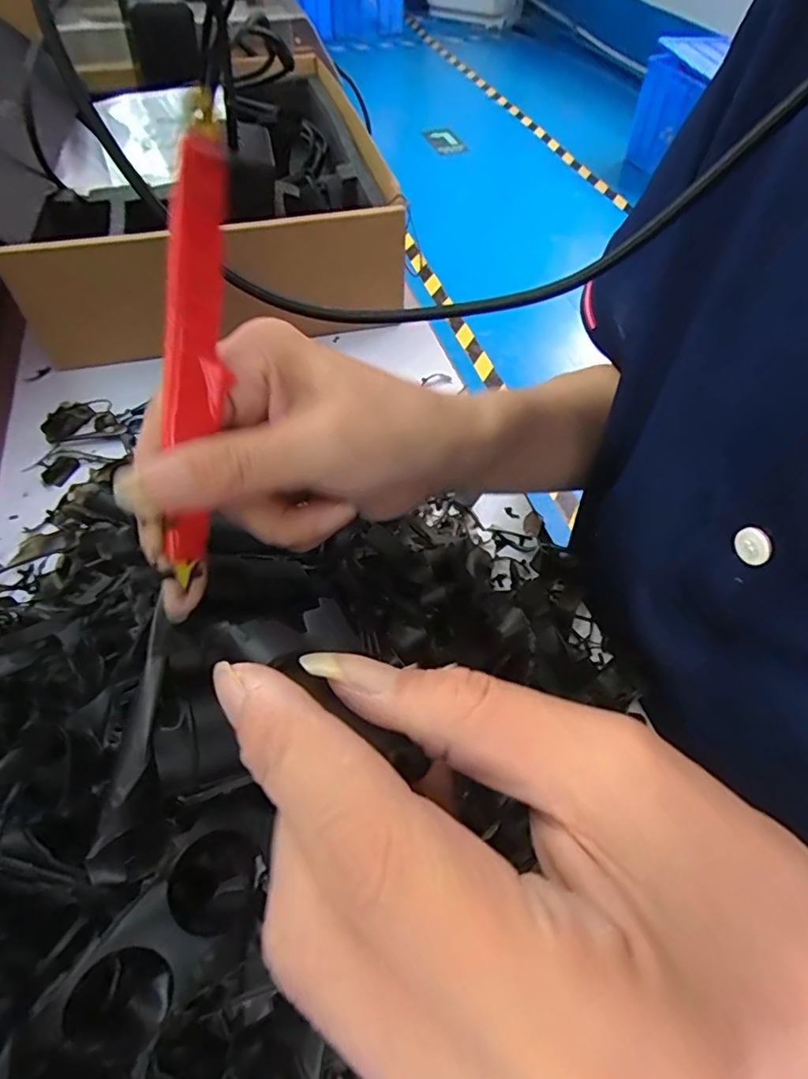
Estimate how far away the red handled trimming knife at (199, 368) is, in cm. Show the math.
Edges: (202, 88), (187, 586)
Real size across the view ≈ 14.0 cm
Apparent size = √((202 − 187)² + (586 − 88)²) = 498 px
Focal length ≈ 560 px
Depth = focal length × real size / apparent size = 560 × 14.0 / 498 = 15.7 cm
